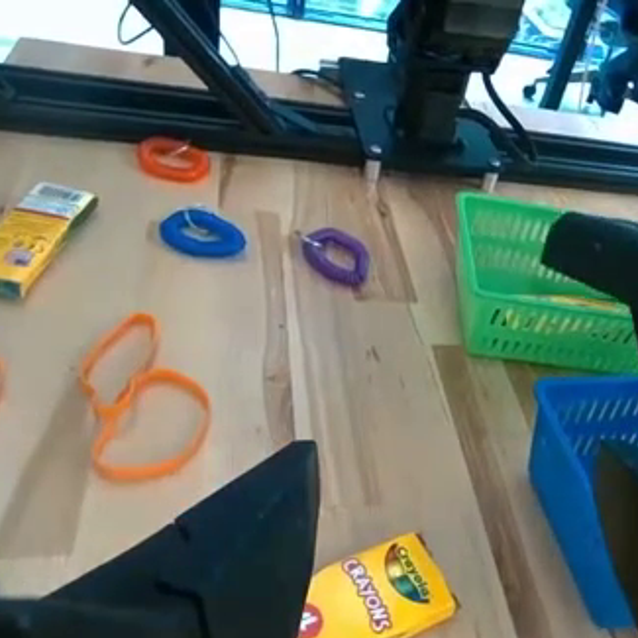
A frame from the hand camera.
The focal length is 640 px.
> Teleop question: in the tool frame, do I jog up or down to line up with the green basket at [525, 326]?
down
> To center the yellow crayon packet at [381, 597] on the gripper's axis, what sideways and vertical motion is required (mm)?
22 mm to the left, 129 mm down
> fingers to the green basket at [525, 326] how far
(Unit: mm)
283 mm
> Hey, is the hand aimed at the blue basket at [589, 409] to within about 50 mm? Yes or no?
no
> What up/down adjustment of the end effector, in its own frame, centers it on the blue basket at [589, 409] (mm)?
87 mm down
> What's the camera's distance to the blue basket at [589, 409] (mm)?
326 mm
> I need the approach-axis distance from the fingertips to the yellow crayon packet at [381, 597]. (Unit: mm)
111 mm
